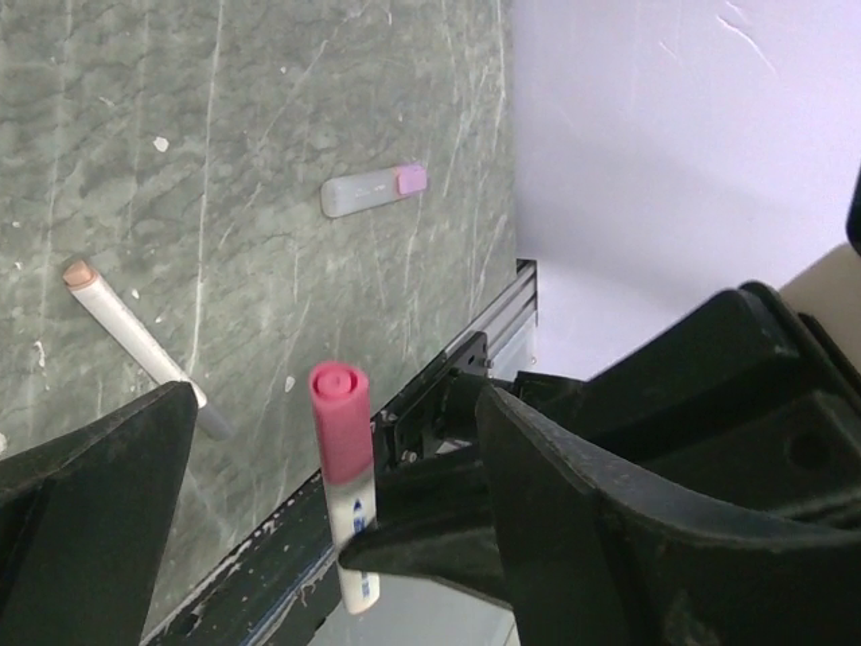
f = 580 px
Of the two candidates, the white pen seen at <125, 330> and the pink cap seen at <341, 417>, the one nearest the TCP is the pink cap.
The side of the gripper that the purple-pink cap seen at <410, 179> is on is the right.
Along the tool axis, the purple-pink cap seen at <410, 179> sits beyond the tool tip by 26.4 centimeters.
